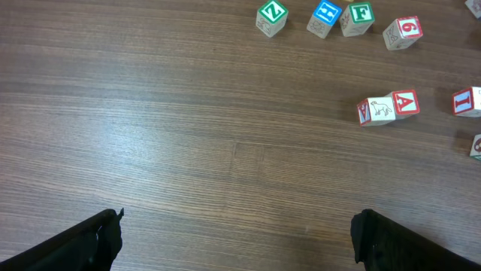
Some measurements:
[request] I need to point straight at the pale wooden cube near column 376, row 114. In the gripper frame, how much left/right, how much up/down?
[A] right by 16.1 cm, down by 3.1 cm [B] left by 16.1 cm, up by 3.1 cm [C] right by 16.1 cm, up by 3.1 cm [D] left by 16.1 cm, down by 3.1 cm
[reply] [A]
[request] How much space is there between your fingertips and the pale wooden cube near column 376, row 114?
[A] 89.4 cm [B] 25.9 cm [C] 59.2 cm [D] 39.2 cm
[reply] [B]
